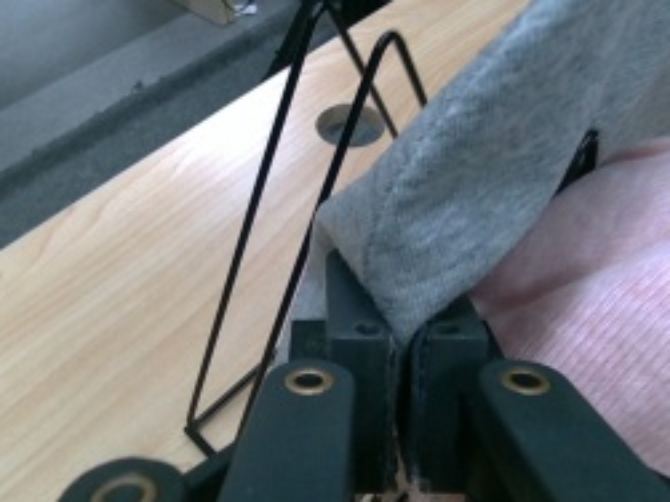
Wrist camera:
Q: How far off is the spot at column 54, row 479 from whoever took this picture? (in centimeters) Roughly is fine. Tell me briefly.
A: Depth: 26 cm.
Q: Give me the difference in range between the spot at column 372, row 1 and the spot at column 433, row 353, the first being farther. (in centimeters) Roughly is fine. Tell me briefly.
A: About 136 cm further away.
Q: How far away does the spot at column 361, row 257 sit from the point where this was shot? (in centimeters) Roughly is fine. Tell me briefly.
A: The spot at column 361, row 257 sits about 9 cm away.
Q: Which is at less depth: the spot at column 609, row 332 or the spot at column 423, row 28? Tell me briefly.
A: The spot at column 609, row 332 is nearer the lens.
